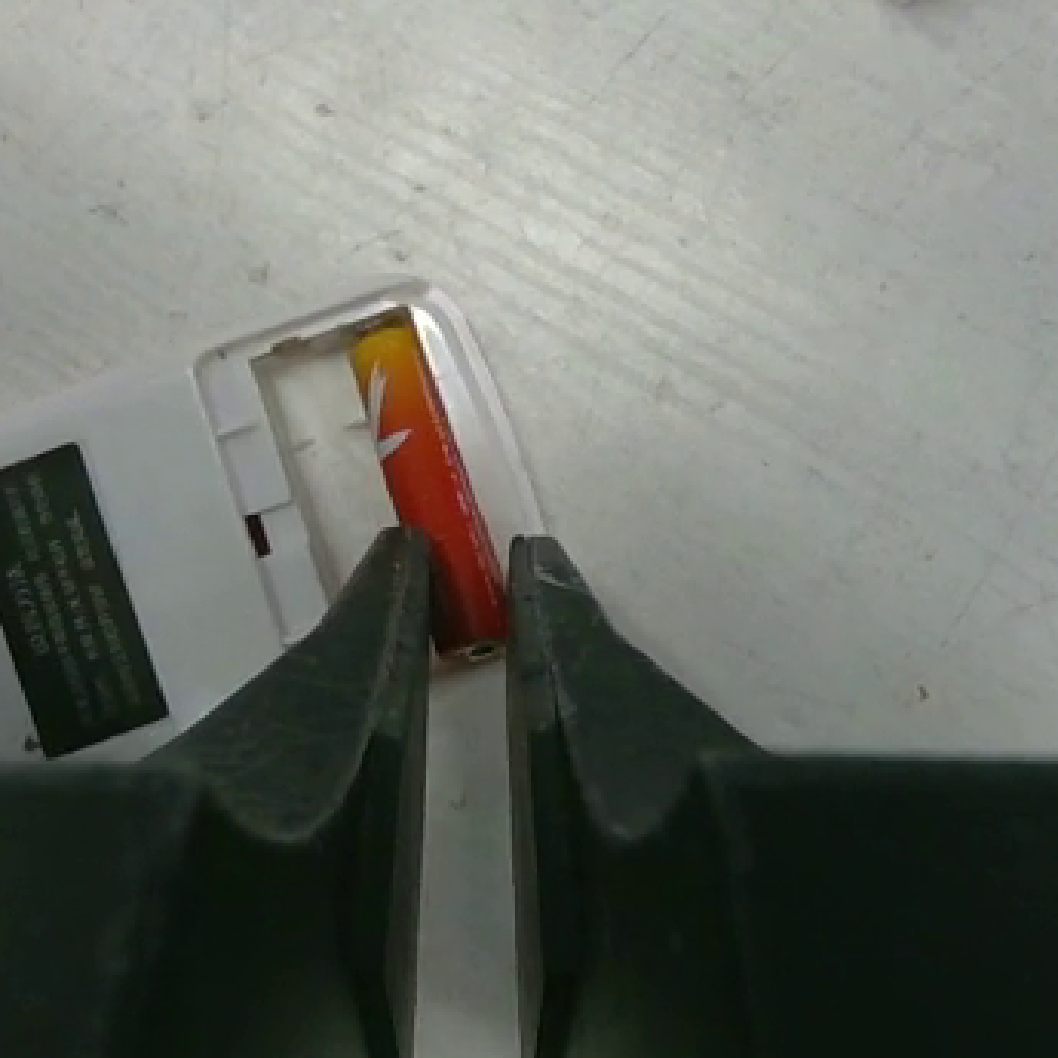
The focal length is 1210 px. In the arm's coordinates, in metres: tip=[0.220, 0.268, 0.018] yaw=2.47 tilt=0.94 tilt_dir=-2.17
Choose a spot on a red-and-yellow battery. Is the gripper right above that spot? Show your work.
Red-and-yellow battery: at (424, 470)
Where the gripper would land: (475, 563)
Gap right in the image ≈ -0.007 m
Gap up in the image ≈ 0.011 m
Image right, in the arm's axes = (cos(yaw), sin(yaw)) = (cos(2.47), sin(2.47)) = (-0.783, 0.622)
Image up, in the arm's axes = (-sin(yaw), cos(yaw)) = (-0.622, -0.783)
Move = gap right * image right + gap up * image up = -0.007 * (-0.783, 0.622) + 0.011 * (-0.622, -0.783) = (-0.001, -0.013) m
Target = tip + move = (0.220, 0.268) + (-0.001, -0.013) = (0.219, 0.255) m
Length of the move = sqrt((-0.001)^2 + (-0.013)^2) = 0.013 m
Lined up (within 0.02 m)? 0.013 < 0.02, so yes
